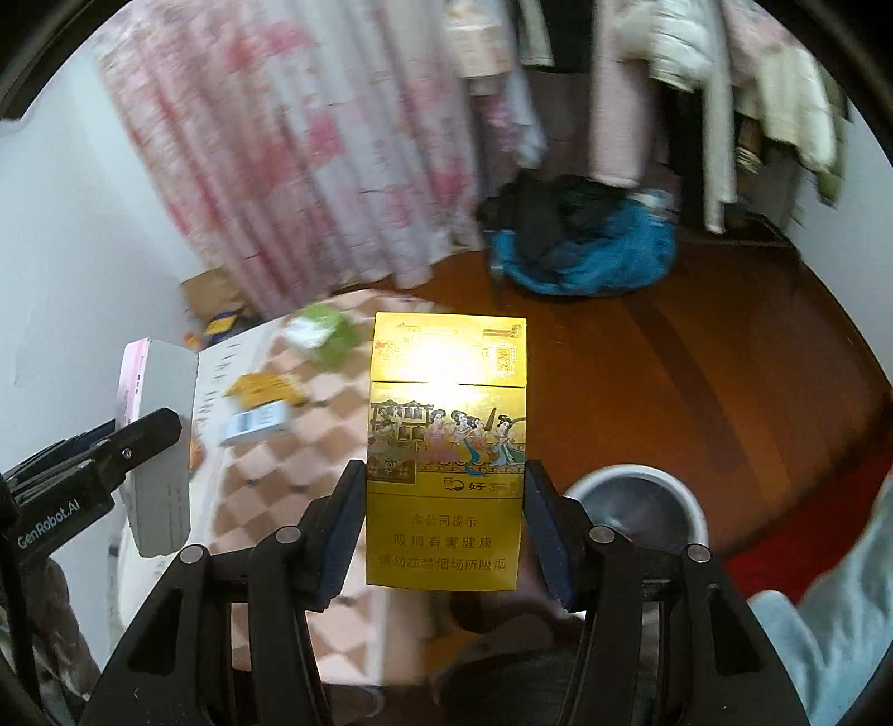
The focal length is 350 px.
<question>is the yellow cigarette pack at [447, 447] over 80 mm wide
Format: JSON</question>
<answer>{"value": false}</answer>
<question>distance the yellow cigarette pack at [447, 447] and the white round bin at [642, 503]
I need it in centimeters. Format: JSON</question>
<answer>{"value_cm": 55.6}</answer>
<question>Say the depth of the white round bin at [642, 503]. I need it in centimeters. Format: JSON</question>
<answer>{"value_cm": 50.1}</answer>
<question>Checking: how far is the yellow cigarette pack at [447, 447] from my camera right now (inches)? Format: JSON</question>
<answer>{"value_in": 4.4}</answer>
